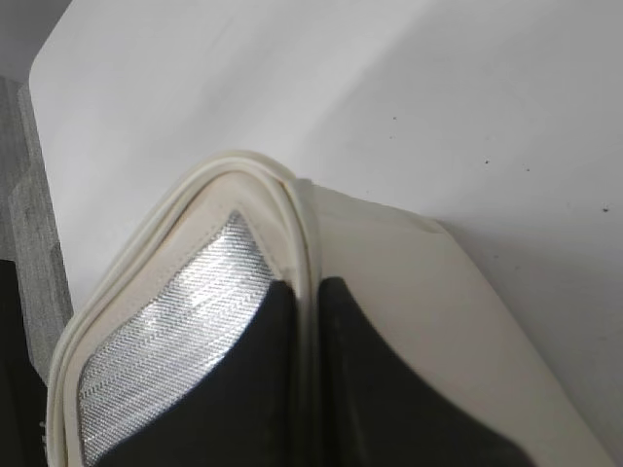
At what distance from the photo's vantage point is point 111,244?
16.35 inches

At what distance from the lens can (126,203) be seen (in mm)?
409

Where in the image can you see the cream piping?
[300,241]

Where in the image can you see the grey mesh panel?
[164, 360]

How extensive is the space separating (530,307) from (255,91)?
0.711 feet

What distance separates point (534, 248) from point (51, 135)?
0.499 meters

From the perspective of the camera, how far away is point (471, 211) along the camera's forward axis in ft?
0.733

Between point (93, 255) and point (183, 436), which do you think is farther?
point (93, 255)

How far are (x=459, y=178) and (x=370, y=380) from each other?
0.563ft

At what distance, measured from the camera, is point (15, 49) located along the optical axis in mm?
678

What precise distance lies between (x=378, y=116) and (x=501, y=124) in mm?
67

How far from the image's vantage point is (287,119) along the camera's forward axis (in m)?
0.304

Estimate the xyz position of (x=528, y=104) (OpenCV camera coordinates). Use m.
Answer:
(0.095, -0.049, 0.214)

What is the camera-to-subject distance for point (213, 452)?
56 mm

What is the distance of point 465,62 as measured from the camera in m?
0.234

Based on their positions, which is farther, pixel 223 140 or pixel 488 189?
pixel 223 140

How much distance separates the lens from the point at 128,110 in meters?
0.424

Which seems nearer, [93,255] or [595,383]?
[595,383]

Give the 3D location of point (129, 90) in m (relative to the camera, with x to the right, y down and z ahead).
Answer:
(-0.163, -0.111, 0.427)
